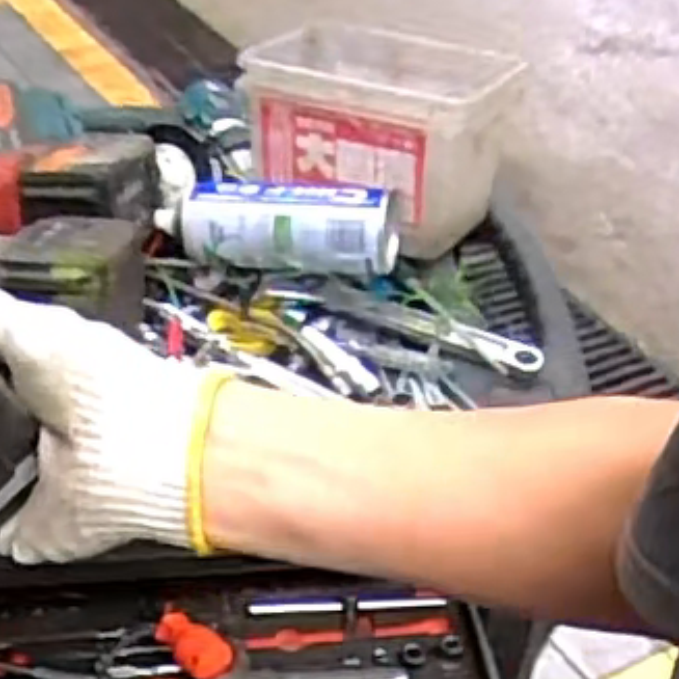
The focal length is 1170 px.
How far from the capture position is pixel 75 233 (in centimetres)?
81.6

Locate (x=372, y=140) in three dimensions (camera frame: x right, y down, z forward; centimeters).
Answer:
(2.7, -15.3, 92.3)

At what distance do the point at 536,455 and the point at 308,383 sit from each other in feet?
1.315

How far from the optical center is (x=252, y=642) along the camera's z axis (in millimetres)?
859

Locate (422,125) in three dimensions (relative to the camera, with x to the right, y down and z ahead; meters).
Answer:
(0.063, -0.158, 0.886)

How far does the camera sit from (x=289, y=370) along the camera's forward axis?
86.2cm

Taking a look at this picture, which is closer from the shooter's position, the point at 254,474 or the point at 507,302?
the point at 254,474

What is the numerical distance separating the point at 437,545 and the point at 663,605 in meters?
0.113

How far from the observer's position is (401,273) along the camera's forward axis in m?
0.927

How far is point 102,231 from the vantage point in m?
0.823

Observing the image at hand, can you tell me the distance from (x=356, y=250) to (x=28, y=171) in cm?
24.5

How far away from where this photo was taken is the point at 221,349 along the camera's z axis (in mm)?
873

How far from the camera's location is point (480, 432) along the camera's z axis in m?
0.477

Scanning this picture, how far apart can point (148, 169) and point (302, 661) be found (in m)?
0.390

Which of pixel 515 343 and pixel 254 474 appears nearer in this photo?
pixel 254 474

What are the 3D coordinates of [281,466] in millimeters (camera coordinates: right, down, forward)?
(-23, 50, 461)

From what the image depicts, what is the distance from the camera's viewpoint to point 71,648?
85.0cm

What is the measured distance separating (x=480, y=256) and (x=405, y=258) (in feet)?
0.255

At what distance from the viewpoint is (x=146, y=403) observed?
1.569 feet

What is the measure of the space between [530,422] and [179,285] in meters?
0.508
